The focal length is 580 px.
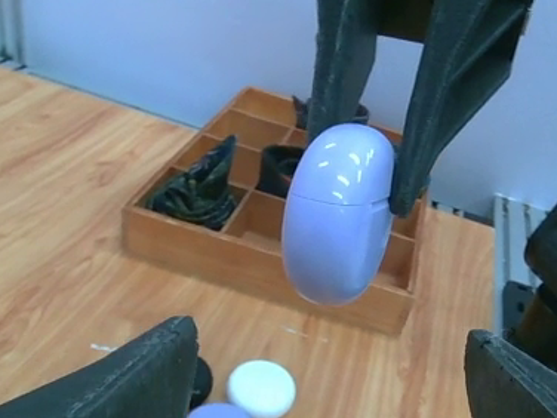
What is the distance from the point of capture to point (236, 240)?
0.496 meters

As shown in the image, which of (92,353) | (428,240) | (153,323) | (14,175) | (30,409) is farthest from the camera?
(428,240)

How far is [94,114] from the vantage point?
0.754 m

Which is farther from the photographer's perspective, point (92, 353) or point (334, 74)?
point (92, 353)

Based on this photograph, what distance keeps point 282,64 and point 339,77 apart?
25.51 inches

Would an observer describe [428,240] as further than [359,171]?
Yes

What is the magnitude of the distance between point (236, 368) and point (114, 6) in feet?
1.925

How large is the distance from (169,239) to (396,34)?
0.341m

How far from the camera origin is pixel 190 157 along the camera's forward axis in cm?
62.3

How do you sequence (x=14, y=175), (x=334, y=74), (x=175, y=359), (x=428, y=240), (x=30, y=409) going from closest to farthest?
(x=30, y=409) < (x=175, y=359) < (x=334, y=74) < (x=14, y=175) < (x=428, y=240)

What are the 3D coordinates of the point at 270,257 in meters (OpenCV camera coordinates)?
(-0.006, 0.041, 0.492)

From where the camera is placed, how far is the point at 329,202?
0.450ft

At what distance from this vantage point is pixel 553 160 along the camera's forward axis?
73.5 cm

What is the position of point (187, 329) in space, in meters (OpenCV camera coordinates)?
(-0.022, 0.029, 0.141)

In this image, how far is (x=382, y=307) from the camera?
19.08 inches

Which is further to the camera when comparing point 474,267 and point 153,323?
point 474,267

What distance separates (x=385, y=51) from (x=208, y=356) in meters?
0.469

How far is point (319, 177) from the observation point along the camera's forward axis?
0.457ft

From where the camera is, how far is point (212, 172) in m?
0.517

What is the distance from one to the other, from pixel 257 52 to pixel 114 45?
212 millimetres

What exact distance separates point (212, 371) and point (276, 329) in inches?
2.81

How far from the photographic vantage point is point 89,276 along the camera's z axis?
1.638 feet

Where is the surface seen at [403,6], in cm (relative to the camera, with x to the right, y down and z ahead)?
(4.3, -6.9, 20.3)
